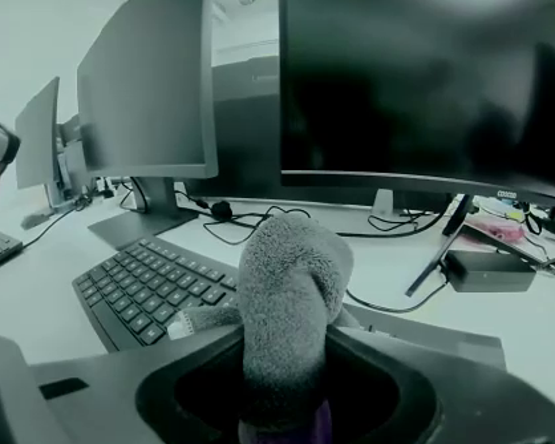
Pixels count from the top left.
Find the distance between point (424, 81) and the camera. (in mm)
150 mm

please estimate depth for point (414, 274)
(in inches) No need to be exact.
8 in

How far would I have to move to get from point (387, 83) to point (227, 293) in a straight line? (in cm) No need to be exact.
25 cm

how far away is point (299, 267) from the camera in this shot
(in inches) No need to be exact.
3 in

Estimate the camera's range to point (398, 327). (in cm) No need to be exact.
12 cm

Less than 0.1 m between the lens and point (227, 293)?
no

